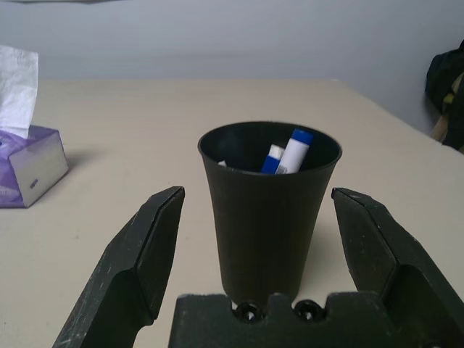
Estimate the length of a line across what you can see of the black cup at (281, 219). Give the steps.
True size ≈ 12.8 cm
Edge pixels: (265, 122), (295, 296)
Apparent size = sqrt((295 - 265)^2 + (296 - 122)^2) = 177 px
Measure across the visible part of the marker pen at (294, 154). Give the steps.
True size ≈ 1.3 cm
Edge pixels: (284, 150), (304, 158)
Apparent size = sqrt((304 - 284)^2 + (158 - 150)^2) = 22 px
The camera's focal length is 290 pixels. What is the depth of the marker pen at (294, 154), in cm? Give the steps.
Distance = focal length * true size / apparent size = 290 * 1.3 / 22 = 17.1 cm
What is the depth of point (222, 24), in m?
1.239
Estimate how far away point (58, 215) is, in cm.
30.4
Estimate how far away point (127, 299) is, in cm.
8.0
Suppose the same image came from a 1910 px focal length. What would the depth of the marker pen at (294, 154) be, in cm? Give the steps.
Distance = focal length * true size / apparent size = 1910 * 1.3 / 22 = 112.9 cm
